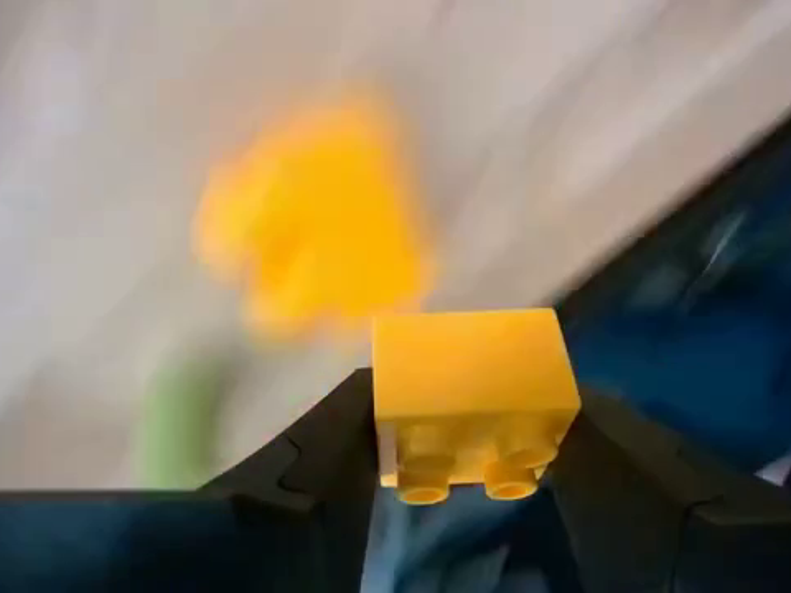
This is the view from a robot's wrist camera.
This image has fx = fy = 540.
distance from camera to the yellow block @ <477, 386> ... 83 mm
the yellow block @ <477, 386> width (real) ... 32 mm
